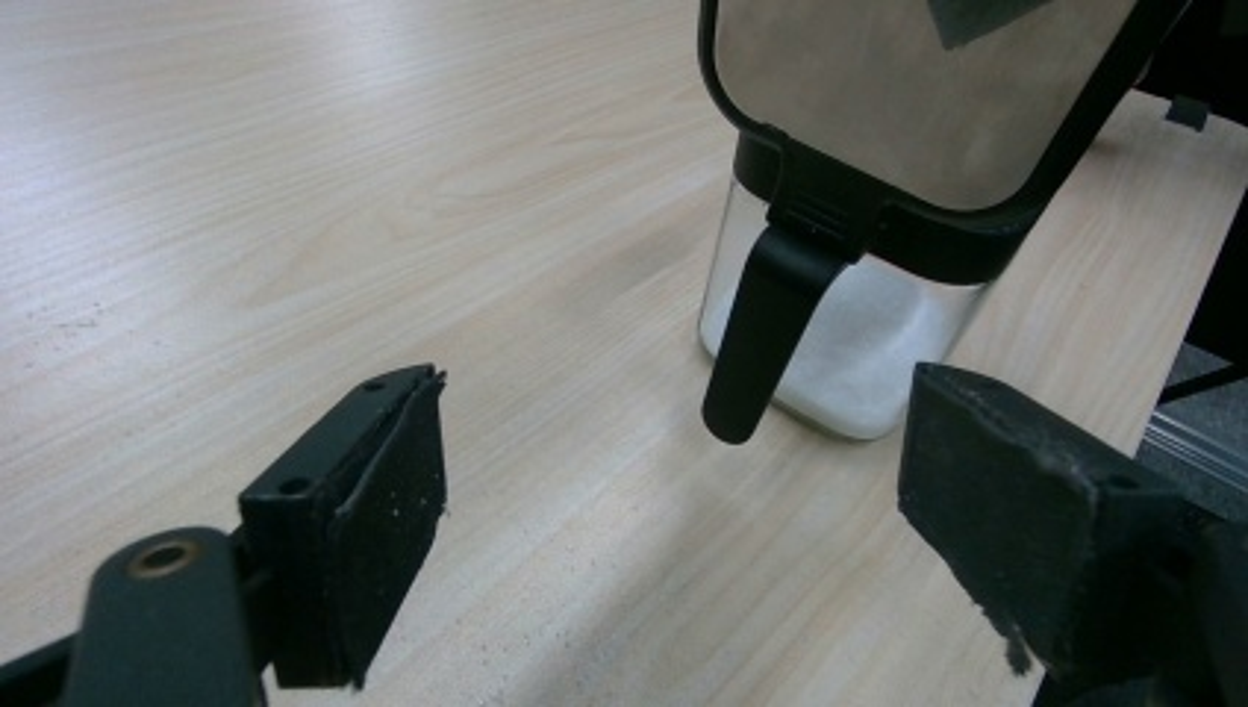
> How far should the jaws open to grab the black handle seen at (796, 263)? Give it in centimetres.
1.6cm
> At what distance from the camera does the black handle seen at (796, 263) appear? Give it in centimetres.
13.7cm
